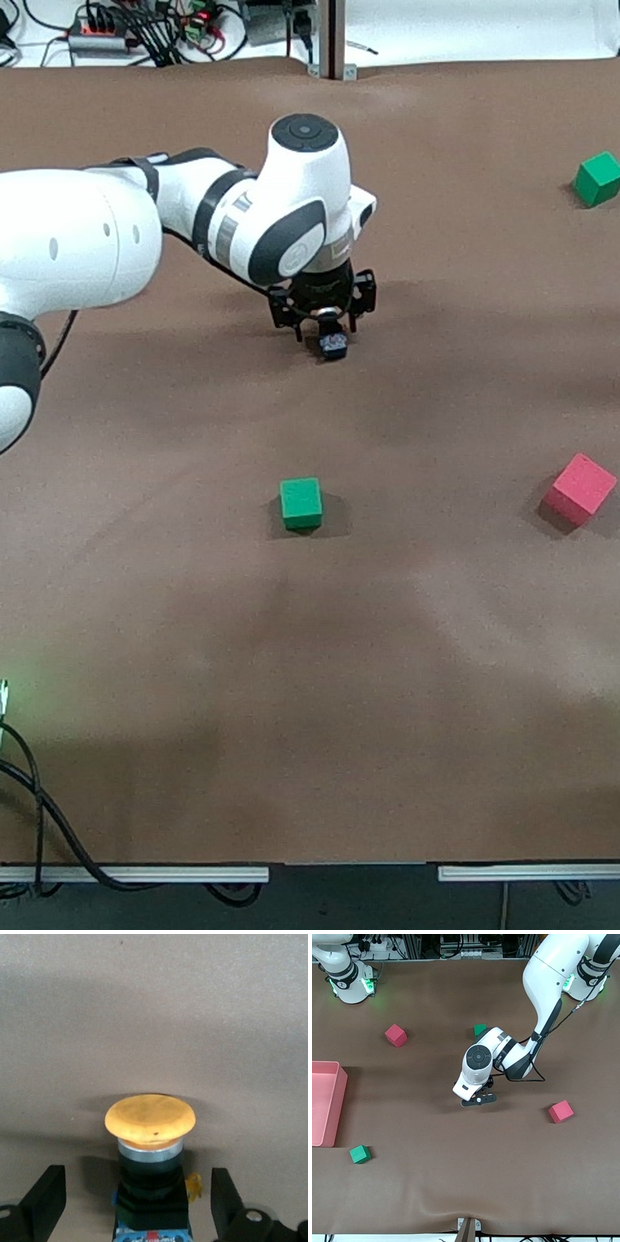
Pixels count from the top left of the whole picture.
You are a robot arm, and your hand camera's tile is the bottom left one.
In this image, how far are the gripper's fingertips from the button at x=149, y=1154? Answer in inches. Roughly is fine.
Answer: 2 inches.
